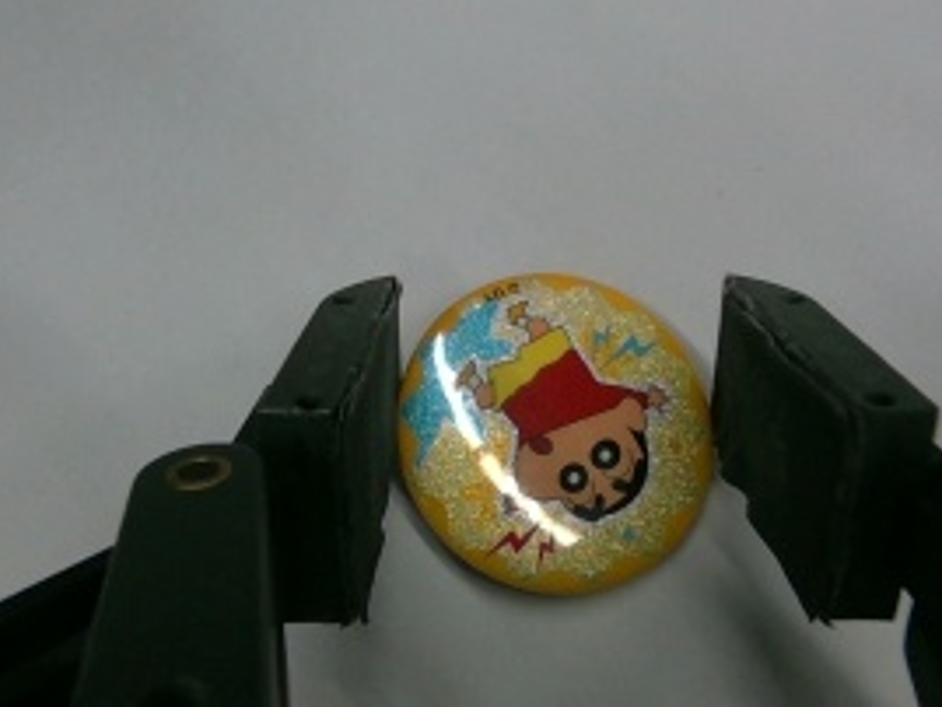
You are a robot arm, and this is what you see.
viewer distance to the round cartoon badge seen at <555, 439> ... 0.09 metres.
width of the round cartoon badge seen at <555, 439> in scene ... 0.04 metres.
